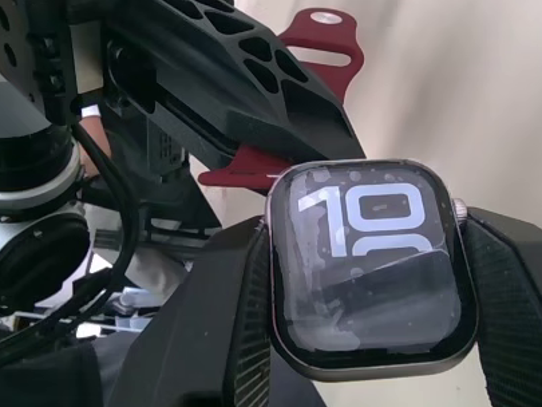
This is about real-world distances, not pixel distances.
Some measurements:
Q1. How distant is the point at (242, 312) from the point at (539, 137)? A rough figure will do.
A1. ~106 mm

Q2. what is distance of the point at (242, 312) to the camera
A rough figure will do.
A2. ~70 mm

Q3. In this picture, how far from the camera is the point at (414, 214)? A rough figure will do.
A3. ~95 mm

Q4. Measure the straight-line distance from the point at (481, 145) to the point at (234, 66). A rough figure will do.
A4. ~83 mm

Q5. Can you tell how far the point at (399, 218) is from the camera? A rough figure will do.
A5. ~95 mm

